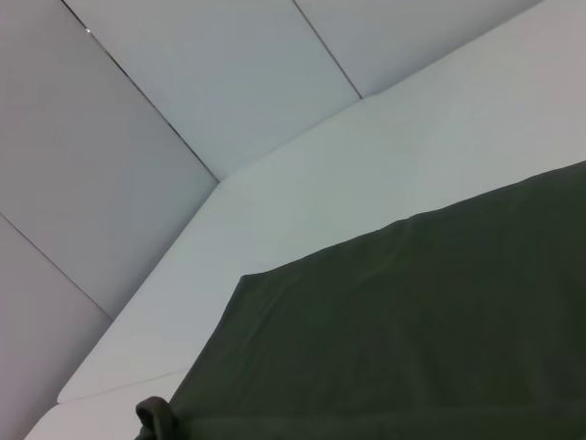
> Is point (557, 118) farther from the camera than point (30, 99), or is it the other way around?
point (30, 99)
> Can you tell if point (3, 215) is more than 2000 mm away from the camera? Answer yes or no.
no
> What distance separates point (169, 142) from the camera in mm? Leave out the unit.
1244
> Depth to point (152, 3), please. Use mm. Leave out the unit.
1077
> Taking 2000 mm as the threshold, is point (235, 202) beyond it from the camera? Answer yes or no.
no
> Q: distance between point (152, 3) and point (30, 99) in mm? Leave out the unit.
277
